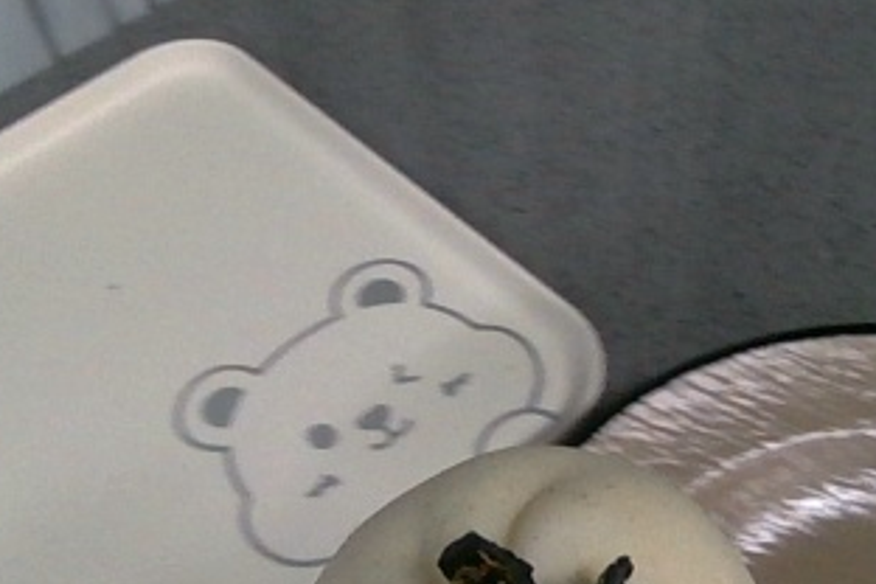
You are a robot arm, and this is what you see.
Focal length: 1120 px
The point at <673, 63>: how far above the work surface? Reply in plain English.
Relative to the work surface, the height of the point at <673, 63> is 0.0 cm.

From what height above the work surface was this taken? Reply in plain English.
The lens's height over the work surface is 30.3 cm.

